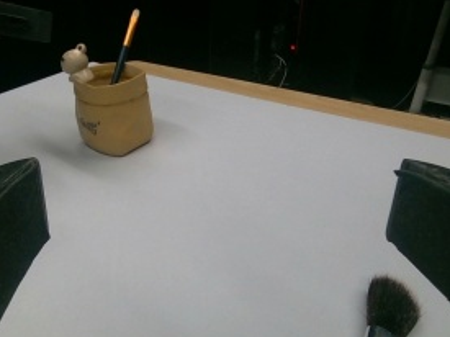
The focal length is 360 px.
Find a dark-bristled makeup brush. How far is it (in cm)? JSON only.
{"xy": [387, 310], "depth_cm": 18.2}
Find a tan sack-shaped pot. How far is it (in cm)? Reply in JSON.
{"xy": [112, 116], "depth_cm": 34.5}
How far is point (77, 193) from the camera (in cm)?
31.7
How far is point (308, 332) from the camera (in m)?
0.191
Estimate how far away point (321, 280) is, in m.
0.220
